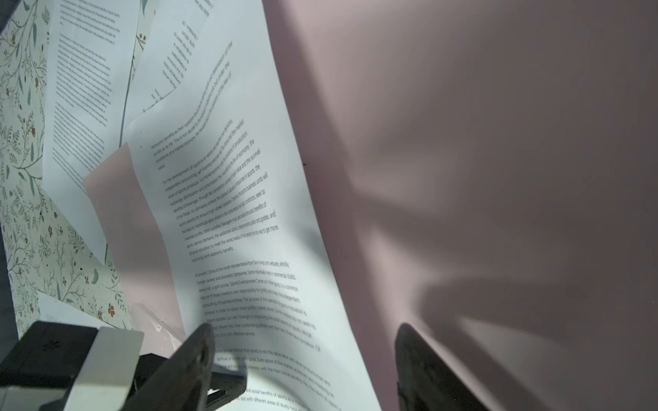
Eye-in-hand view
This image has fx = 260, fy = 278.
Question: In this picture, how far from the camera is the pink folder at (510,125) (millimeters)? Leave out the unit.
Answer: 119

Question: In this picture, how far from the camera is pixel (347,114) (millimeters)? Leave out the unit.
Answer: 147

